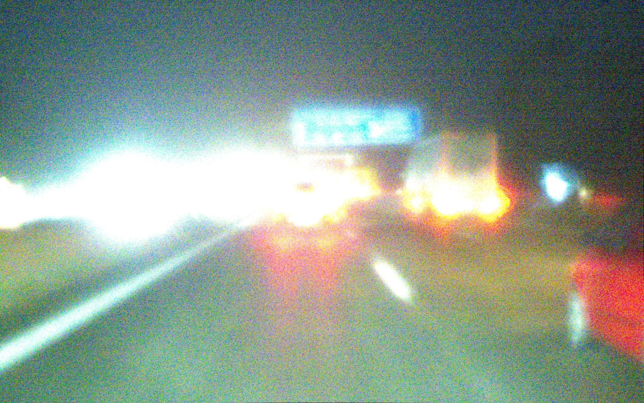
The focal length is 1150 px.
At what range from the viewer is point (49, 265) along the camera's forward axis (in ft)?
52.1

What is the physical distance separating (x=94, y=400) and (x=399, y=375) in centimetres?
249

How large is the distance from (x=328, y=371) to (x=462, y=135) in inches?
1670

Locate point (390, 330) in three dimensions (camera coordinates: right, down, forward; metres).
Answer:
(0.75, 1.40, 12.18)

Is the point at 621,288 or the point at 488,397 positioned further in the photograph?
the point at 621,288

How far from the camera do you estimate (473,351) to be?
10659mm

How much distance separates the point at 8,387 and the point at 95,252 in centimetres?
1074

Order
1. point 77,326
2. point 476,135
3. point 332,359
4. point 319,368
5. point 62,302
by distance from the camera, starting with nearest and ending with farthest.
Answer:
point 319,368, point 332,359, point 77,326, point 62,302, point 476,135

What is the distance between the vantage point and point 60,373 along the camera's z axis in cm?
918

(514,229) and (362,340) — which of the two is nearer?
(362,340)

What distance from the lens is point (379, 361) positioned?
9801 mm

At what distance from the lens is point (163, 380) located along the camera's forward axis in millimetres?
8976

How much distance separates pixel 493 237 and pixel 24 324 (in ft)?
132

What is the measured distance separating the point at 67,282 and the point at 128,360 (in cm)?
673

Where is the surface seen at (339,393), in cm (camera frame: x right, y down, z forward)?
(15, 142, 842)

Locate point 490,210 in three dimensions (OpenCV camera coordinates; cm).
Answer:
(764, 58, 5132)

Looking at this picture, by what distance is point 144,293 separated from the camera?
1615 centimetres

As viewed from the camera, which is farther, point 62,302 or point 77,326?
point 62,302

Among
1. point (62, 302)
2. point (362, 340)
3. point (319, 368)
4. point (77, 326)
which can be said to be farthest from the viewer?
point (62, 302)

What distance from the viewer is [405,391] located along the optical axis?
8529 millimetres

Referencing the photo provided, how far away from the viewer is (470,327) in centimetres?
1242

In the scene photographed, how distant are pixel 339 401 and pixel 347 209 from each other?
25.0 m

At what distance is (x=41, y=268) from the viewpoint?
1550 centimetres
